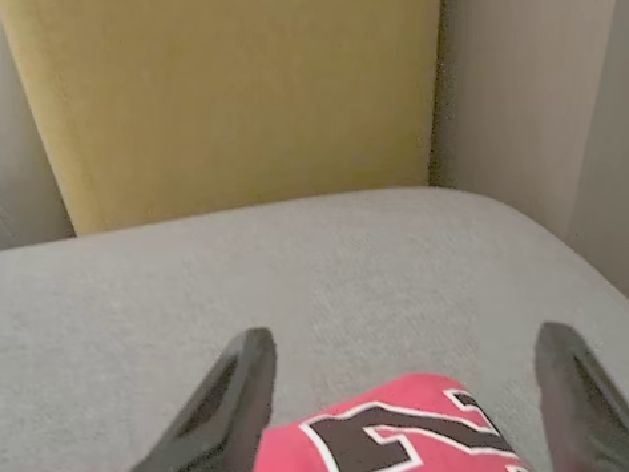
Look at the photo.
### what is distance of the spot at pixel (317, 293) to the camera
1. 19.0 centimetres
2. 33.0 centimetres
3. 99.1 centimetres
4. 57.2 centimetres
2

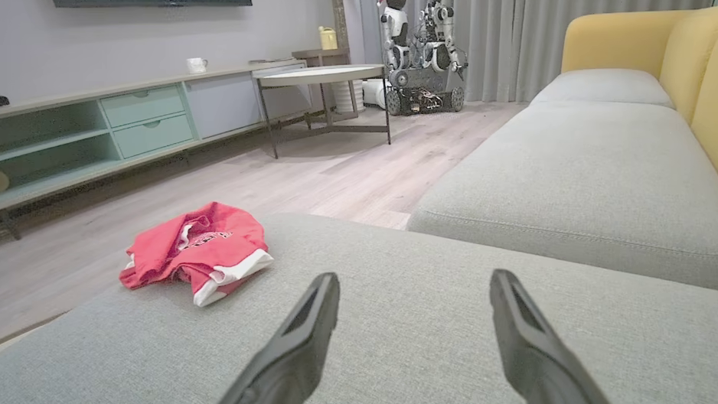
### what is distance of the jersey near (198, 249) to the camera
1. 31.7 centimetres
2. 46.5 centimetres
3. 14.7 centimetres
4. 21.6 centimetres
2

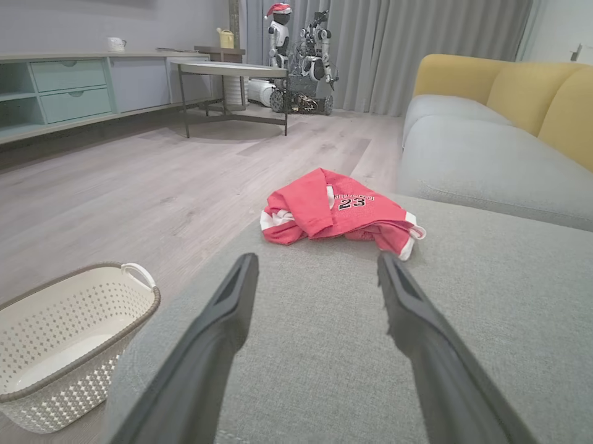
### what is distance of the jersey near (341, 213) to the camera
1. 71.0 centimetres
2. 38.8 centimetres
2

